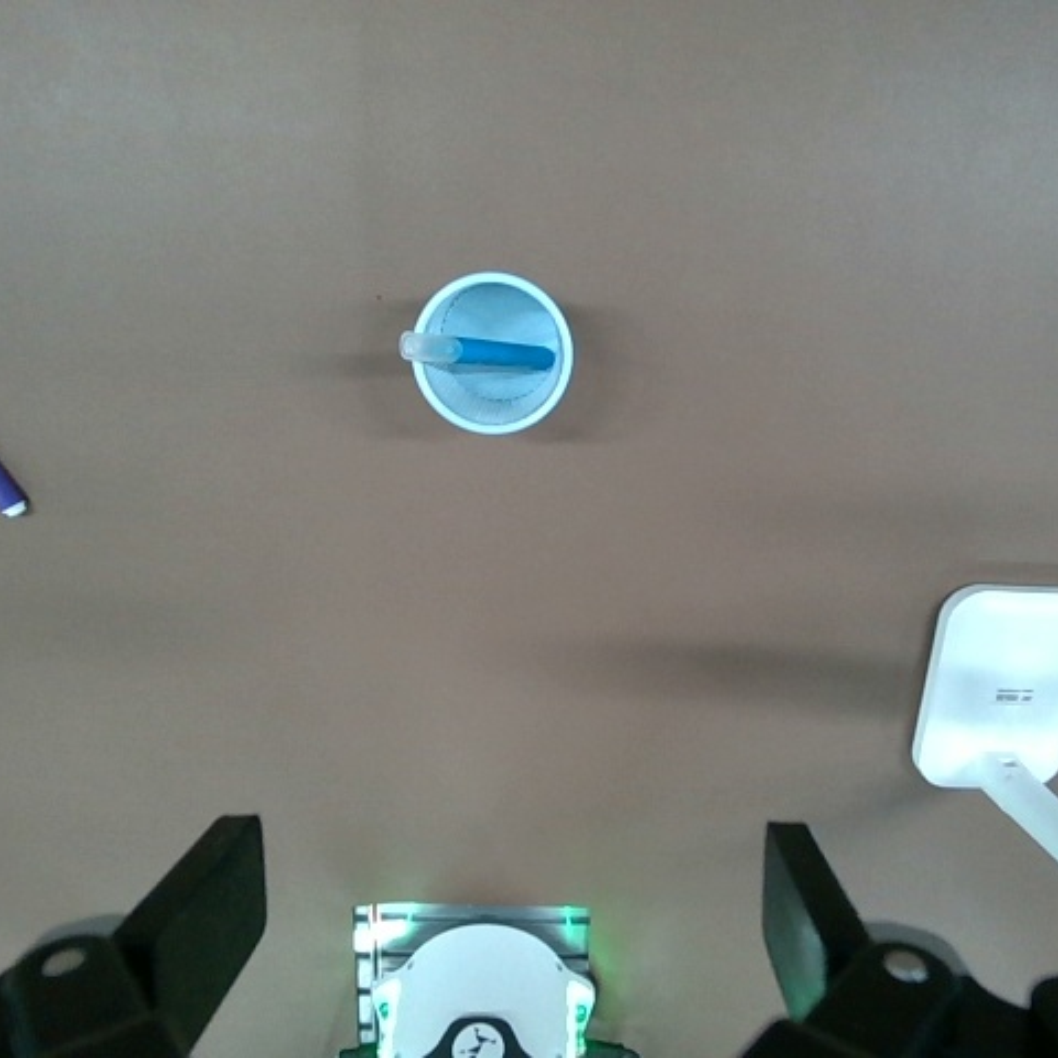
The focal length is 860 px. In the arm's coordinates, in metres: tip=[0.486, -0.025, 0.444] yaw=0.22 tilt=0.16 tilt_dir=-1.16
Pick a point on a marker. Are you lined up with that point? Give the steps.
Marker: at (499, 353)
Going straight down, the gripper lands at: (535, 444)
Error right in the image ≈ -0.020 m
Error up in the image ≈ 0.066 m
Image right, in the arm's axes = (cos(yaw), sin(yaw)) = (cos(0.22), sin(0.22)) = (0.976, 0.218)
Image up, in the arm's axes = (-sin(yaw), cos(yaw)) = (-0.218, 0.976)
Move = error right × image right + error up × image up = -0.020 × (0.976, 0.218) + 0.066 × (-0.218, 0.976) = (-0.034, 0.060) m
Target = tip + move = (0.486, -0.025) + (-0.034, 0.060) = (0.452, 0.035) m
Distance to move = √((-0.034)² + 0.060²) = 0.069 m
Lined up (within 0.02 m)? 0.069 ≥ 0.02, so no
